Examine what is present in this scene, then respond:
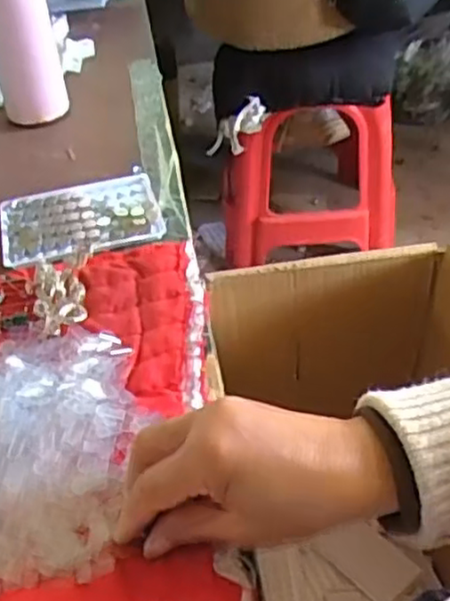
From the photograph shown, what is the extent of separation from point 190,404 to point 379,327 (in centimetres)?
59.2

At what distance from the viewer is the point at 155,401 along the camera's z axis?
1.399ft

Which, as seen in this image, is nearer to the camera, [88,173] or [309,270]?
[88,173]

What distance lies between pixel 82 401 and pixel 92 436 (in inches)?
1.02

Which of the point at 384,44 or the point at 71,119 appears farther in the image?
the point at 384,44

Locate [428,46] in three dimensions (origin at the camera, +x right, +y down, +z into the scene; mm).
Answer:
(559, -695, 2040)

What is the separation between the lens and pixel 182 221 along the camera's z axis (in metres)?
0.582

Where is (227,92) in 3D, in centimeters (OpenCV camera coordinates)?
(0.2, -37.8, 132.3)

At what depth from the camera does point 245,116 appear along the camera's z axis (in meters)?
1.312

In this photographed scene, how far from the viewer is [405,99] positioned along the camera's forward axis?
2.009 meters

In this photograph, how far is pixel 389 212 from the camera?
1622mm

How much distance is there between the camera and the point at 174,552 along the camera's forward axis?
0.350m

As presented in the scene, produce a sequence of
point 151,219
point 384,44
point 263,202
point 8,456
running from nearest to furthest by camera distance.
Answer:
point 8,456
point 151,219
point 384,44
point 263,202

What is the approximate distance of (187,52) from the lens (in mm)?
2381

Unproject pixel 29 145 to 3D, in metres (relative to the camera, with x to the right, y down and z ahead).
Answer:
(-0.194, -0.152, 0.700)

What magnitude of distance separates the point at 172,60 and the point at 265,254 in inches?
42.32

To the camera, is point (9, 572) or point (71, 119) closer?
point (9, 572)

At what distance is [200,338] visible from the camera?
0.470m

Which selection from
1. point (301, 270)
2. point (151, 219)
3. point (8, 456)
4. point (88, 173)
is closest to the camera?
point (8, 456)

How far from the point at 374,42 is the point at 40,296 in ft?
3.421

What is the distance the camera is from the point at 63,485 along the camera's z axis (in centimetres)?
38.1

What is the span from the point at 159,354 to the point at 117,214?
0.557ft

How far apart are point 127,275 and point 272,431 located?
0.775ft
